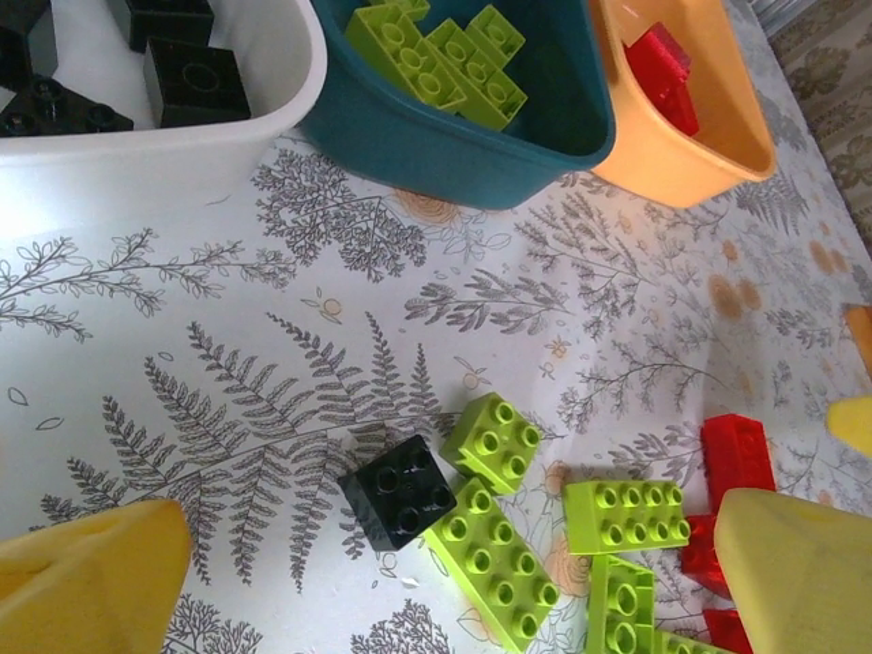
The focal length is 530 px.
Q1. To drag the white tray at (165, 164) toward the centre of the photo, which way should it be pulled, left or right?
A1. Right

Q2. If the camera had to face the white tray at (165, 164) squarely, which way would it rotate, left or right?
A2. Left

